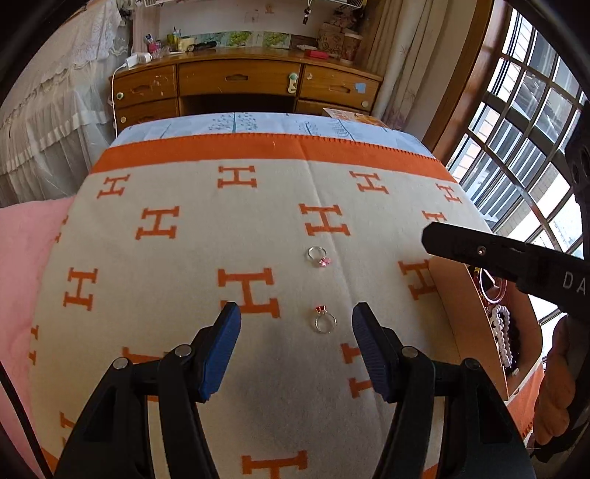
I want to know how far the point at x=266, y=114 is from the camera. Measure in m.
Looks like 0.383 m.
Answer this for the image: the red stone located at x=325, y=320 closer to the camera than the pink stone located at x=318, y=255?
Yes
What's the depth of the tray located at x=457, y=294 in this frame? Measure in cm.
I'd say 17.5 cm.
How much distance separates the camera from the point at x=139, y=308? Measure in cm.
It's about 15.1 cm away.
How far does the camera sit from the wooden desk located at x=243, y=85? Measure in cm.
Approximately 70.7 cm.
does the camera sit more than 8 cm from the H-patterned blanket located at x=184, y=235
Yes
